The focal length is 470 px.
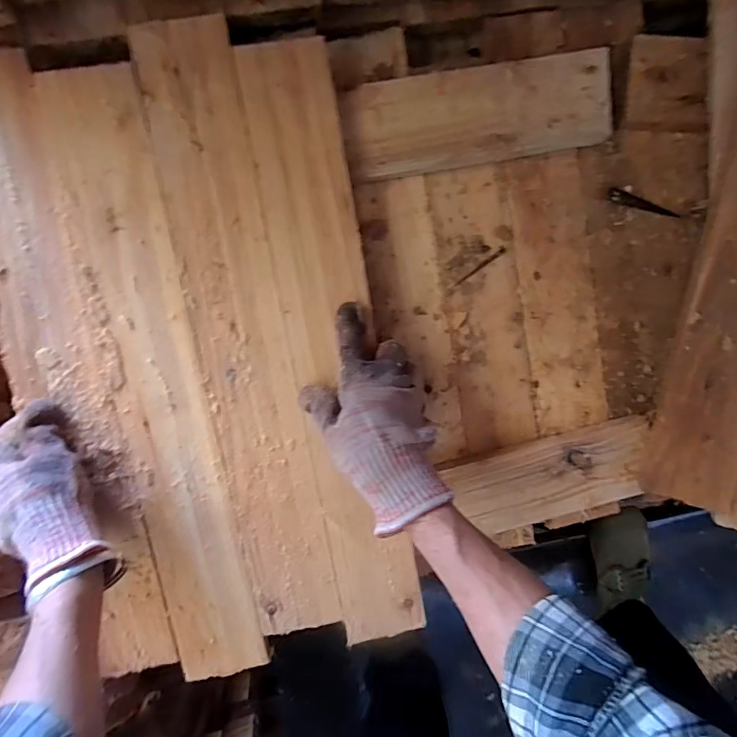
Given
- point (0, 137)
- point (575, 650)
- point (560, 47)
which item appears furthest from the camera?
point (560, 47)

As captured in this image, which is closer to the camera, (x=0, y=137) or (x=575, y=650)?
(x=575, y=650)

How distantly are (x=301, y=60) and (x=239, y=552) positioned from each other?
401mm

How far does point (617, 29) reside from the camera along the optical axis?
418 millimetres

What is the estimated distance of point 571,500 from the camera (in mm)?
448

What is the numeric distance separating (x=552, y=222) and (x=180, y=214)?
0.327 metres

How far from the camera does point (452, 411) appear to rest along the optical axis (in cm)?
44.5

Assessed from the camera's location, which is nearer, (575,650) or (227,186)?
(575,650)

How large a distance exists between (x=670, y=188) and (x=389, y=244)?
0.888ft

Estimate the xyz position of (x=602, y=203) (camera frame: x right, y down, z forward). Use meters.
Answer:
(0.220, -0.155, 0.436)

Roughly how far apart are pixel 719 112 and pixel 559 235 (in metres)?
0.159

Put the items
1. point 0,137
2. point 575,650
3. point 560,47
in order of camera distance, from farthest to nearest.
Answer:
point 560,47 → point 0,137 → point 575,650

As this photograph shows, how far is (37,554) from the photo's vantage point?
1.042 ft

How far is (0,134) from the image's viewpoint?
34.4 centimetres

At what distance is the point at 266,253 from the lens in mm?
375

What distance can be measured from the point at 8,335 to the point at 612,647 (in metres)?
0.467

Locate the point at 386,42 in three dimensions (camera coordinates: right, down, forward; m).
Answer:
(0.016, -0.282, 0.404)

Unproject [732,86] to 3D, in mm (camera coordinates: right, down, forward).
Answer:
(304, -235, 386)

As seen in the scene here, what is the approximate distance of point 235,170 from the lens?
366mm

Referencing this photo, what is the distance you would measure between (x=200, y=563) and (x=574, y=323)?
0.403 meters

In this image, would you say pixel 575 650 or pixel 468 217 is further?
pixel 468 217

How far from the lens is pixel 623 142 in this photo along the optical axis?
0.432m

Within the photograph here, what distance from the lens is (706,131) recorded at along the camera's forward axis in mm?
419
